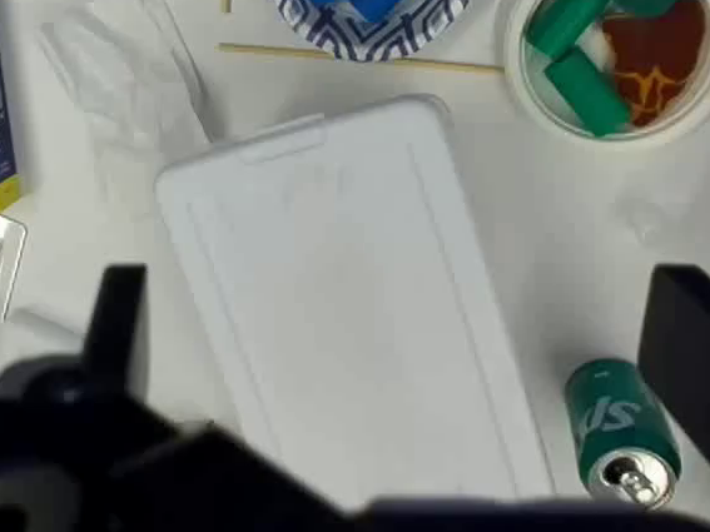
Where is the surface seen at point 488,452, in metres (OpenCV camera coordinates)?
(0.087, 0.124, 0.648)

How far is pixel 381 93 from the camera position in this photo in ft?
2.288

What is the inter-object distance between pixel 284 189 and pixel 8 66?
29.0cm

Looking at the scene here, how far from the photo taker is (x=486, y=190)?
28.40 inches

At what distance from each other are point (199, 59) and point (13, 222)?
0.724ft

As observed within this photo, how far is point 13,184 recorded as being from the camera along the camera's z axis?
730 millimetres

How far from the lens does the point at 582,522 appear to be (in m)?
0.101

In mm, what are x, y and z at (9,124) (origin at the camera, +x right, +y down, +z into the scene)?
(-287, -117, 728)

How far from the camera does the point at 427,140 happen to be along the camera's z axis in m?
0.576

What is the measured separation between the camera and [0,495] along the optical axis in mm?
109

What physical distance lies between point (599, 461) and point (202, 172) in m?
0.328

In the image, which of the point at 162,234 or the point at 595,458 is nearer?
the point at 595,458

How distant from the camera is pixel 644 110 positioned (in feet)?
2.198

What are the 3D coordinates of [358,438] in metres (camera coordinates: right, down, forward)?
(0.001, 0.120, 0.657)

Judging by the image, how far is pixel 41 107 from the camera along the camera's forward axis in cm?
72.7

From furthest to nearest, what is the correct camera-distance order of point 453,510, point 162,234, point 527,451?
point 162,234
point 527,451
point 453,510

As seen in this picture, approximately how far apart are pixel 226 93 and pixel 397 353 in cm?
24.5

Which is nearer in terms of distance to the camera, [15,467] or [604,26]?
[15,467]

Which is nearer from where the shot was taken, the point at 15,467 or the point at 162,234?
the point at 15,467

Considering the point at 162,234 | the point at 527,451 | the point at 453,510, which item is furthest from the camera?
the point at 162,234

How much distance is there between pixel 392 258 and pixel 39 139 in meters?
0.331

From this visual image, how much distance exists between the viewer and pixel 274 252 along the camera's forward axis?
61.3 cm

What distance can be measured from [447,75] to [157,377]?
1.178ft
